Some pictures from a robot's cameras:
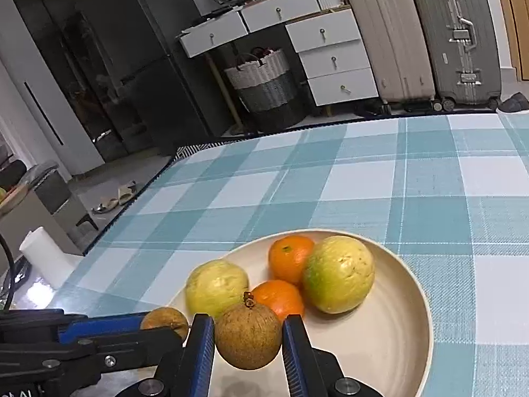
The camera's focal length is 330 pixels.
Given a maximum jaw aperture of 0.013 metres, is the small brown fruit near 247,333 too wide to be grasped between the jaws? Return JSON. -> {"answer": true}
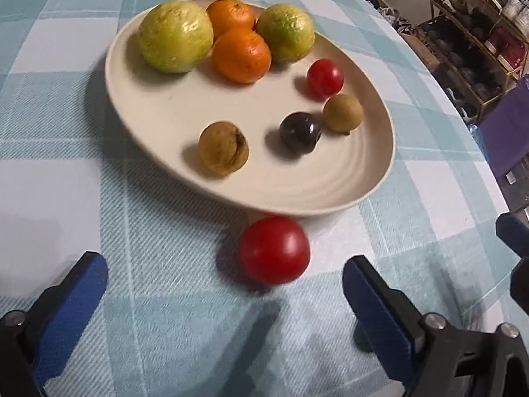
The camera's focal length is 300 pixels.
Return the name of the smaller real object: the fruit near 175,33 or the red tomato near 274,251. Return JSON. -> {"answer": "red tomato"}
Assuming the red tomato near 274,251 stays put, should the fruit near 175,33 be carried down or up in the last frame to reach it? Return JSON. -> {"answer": "down"}
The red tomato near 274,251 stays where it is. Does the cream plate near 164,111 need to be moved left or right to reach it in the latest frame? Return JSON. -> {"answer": "right"}
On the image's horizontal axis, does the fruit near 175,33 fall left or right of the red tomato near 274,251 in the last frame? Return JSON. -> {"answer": "left"}
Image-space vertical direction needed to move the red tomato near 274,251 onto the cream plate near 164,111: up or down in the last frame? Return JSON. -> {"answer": "up"}
